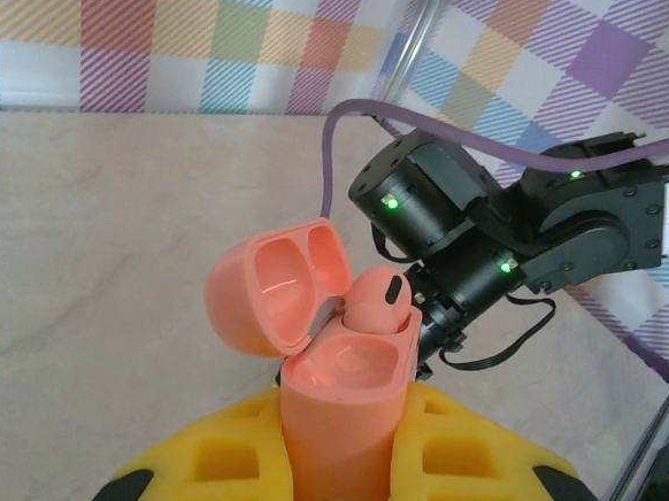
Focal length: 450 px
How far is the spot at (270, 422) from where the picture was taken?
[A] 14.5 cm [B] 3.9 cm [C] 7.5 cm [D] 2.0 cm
[C] 7.5 cm
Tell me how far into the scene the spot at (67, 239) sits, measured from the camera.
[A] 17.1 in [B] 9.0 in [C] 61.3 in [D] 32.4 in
[A] 17.1 in
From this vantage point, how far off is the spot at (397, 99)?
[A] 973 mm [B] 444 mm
[A] 973 mm
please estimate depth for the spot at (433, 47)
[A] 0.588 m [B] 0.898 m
[B] 0.898 m
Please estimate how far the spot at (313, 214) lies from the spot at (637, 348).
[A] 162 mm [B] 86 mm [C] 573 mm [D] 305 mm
[C] 573 mm
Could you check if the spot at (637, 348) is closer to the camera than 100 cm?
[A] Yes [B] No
[A] Yes
